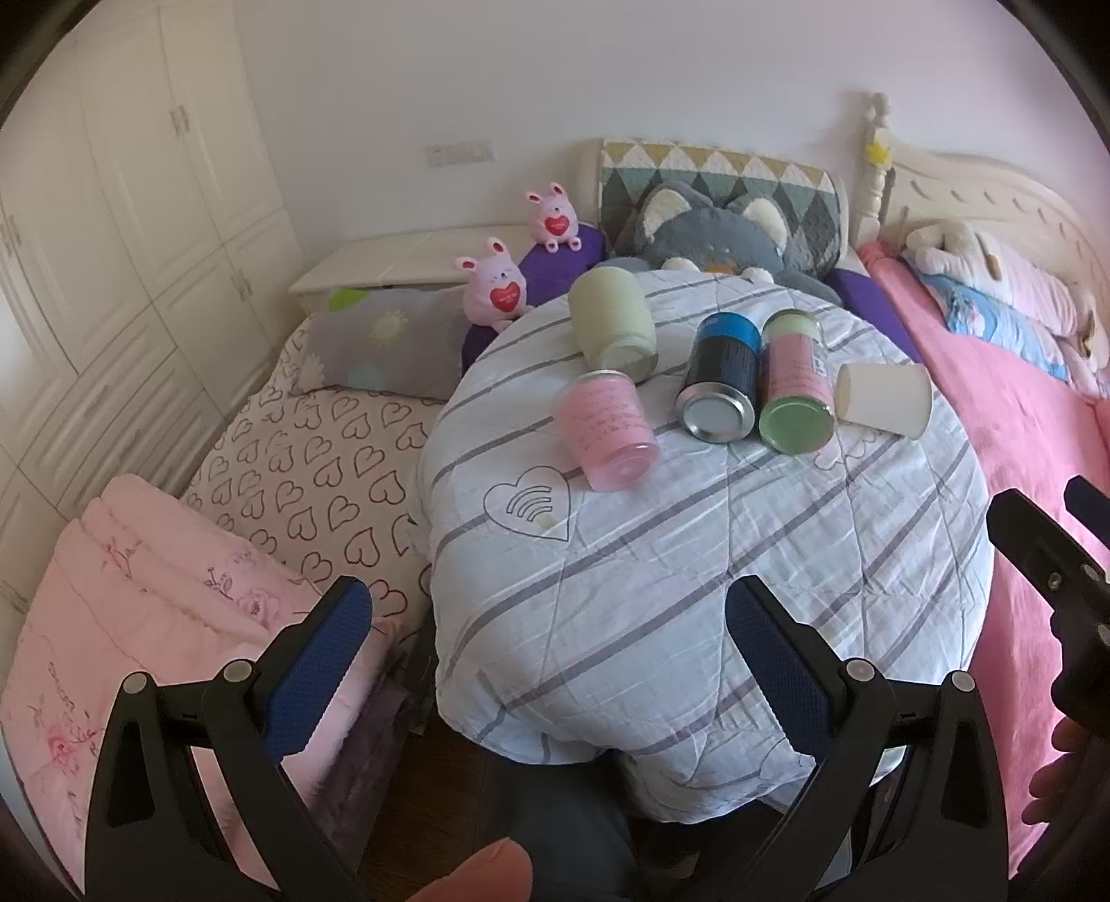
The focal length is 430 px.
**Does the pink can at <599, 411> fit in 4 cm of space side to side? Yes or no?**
no

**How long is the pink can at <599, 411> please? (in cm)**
The maximum extent of the pink can at <599, 411> is roughly 8.3 cm.

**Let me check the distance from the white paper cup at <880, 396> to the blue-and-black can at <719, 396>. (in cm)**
distance from the white paper cup at <880, 396> to the blue-and-black can at <719, 396> is roughly 16.5 cm

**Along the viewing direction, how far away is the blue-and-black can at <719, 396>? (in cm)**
The z-distance from the camera to the blue-and-black can at <719, 396> is 29.5 cm.

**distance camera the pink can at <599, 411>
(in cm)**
Seen from the camera, the pink can at <599, 411> lies at a depth of 29.2 cm.

